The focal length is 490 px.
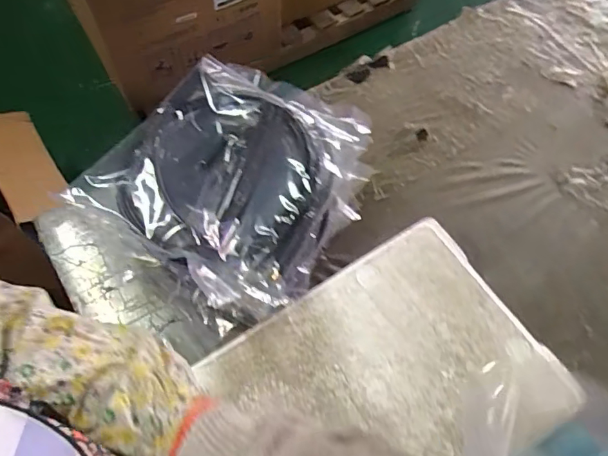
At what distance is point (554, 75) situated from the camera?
86.7 centimetres

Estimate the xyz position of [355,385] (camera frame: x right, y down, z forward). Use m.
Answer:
(0.059, 0.180, 0.555)

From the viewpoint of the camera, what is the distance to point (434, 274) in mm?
618

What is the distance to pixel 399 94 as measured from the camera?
0.825 metres

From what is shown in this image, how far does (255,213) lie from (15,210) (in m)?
0.837

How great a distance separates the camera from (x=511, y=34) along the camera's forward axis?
91.6 centimetres

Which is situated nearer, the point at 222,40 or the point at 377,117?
the point at 377,117

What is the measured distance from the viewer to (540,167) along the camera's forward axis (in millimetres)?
771

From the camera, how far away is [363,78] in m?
0.845

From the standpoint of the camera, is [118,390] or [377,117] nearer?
[118,390]

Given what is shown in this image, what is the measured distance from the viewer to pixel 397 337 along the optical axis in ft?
1.893

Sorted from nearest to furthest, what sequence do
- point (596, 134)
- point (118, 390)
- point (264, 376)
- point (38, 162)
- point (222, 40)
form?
point (118, 390) < point (264, 376) < point (596, 134) < point (38, 162) < point (222, 40)

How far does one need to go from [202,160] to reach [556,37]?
2.409ft

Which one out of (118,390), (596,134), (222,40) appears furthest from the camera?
(222,40)

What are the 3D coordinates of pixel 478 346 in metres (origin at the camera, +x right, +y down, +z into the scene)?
(0.204, 0.139, 0.568)

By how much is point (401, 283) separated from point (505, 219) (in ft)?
0.761

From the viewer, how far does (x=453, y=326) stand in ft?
1.906

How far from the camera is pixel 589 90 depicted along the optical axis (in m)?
0.851

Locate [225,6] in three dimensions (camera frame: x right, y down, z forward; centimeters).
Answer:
(-23.0, -64.6, 141.8)

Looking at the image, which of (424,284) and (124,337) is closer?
(124,337)

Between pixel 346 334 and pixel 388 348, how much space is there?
0.052 metres

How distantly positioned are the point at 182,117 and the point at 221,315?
0.254m

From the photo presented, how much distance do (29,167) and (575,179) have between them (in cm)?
123.1
